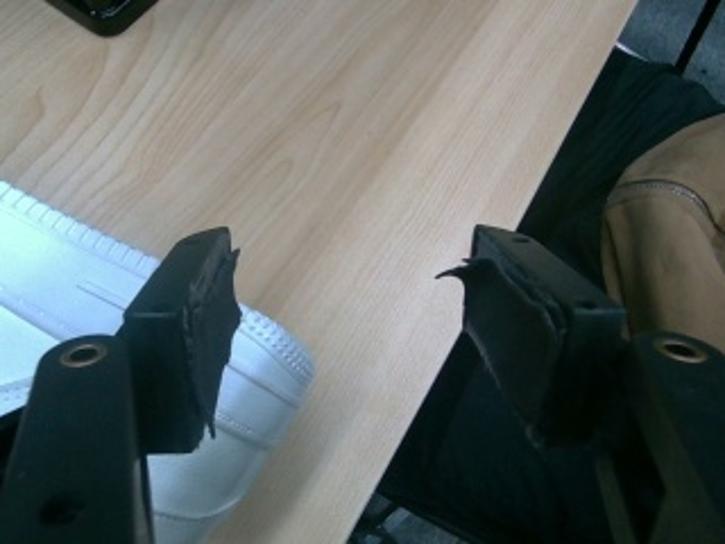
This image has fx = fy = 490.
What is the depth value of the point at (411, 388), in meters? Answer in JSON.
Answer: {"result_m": 0.248}
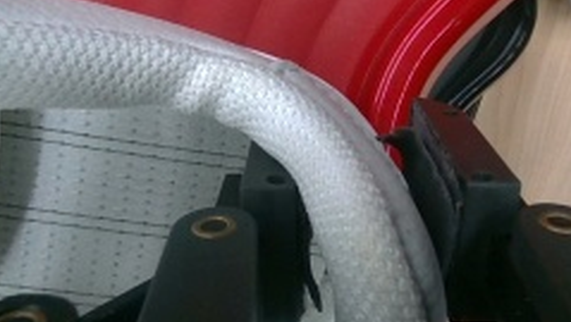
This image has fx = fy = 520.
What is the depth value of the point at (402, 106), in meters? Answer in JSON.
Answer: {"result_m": 0.147}
